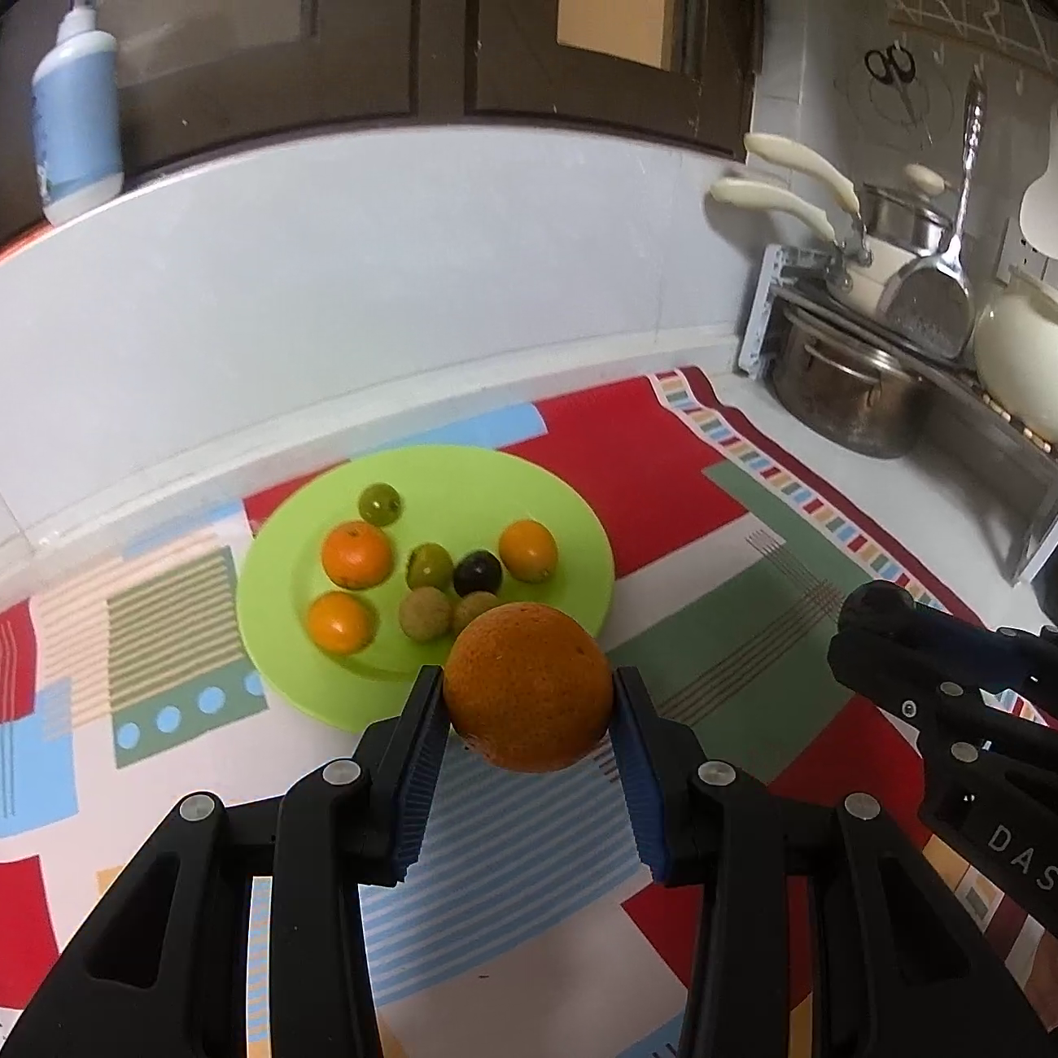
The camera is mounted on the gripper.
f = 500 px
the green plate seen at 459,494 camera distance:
13 in
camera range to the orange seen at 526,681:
4 in
